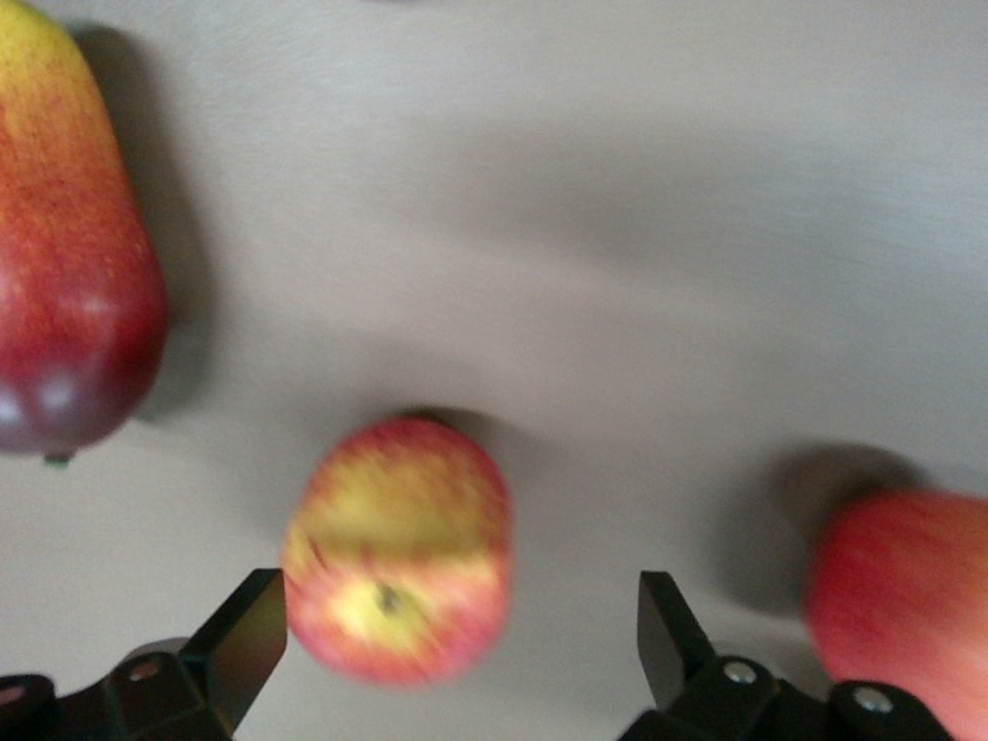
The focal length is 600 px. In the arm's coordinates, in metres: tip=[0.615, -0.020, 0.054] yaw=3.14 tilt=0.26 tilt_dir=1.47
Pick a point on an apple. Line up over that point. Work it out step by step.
Apple: at (399, 573)
Where the gripper would land: (461, 603)
Gap right in the image: about -0.015 m
Gap up in the image: about 0.013 m
Image right, in the arm's axes = (cos(yaw), sin(yaw)) = (cos(3.14), sin(3.14)) = (-1.000, 0.002)
Image up, in the arm's axes = (-sin(yaw), cos(yaw)) = (-0.002, -1.000)
Move = gap right * image right + gap up * image up = -0.015 * (-1.000, 0.002) + 0.013 * (-0.002, -1.000) = (0.015, -0.013) m
New position = tip + move = (0.615, -0.020) + (0.015, -0.013) = (0.630, -0.033) m
Length of the move = sqrt(0.015^2 + (-0.013)^2) = 0.01985 m
Lined up to begin with (within 0.02 m)? 0.01985 < 0.02, so yes
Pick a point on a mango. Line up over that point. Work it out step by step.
Mango: at (70, 263)
Where the gripper would land: (461, 603)
Gap right in the image: about -0.094 m
Gap up in the image: about 0.093 m
Image right, in the arm's axes = (cos(yaw), sin(yaw)) = (cos(3.14), sin(3.14)) = (-1.000, 0.002)
Image up, in the arm's axes = (-sin(yaw), cos(yaw)) = (-0.002, -1.000)
Move = gap right * image right + gap up * image up = -0.094 * (-1.000, 0.002) + 0.093 * (-0.002, -1.000) = (0.094, -0.093) m
New position = tip + move = (0.615, -0.020) + (0.094, -0.093) = (0.709, -0.113) m
Length of the move = sqrt(0.094^2 + (-0.093)^2) = 0.132 m
Lined up to begin with (within 0.02 m)? 0.132 >= 0.02, so no
